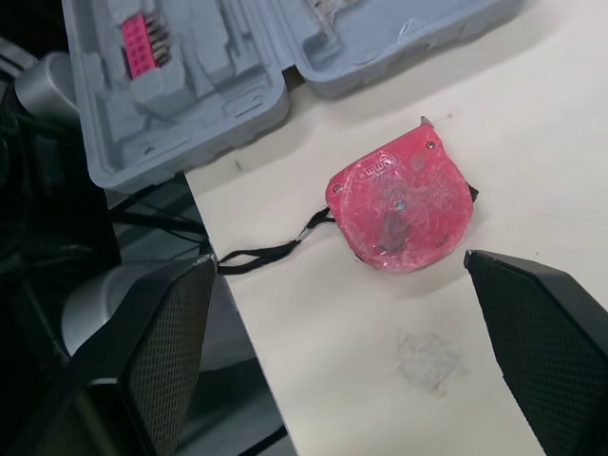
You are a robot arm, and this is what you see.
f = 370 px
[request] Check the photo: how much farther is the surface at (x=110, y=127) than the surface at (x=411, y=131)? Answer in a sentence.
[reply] The depth gap between the surface at (x=411, y=131) and the farther surface at (x=110, y=127) is 52mm.
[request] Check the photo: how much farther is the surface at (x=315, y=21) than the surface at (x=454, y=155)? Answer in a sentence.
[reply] The depth gap between the surface at (x=454, y=155) and the farther surface at (x=315, y=21) is 29mm.
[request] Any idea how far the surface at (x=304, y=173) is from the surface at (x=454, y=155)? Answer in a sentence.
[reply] A straight line from the surface at (x=304, y=173) to the surface at (x=454, y=155) would be 73mm long.
